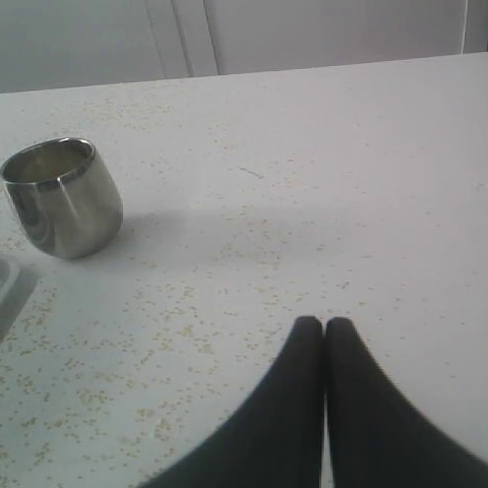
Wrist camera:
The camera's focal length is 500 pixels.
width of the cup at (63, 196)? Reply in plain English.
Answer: Side to side, the width of the cup at (63, 196) is about 2.8 inches.
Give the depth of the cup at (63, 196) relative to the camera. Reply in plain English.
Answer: The cup at (63, 196) is at a depth of 14.2 inches.
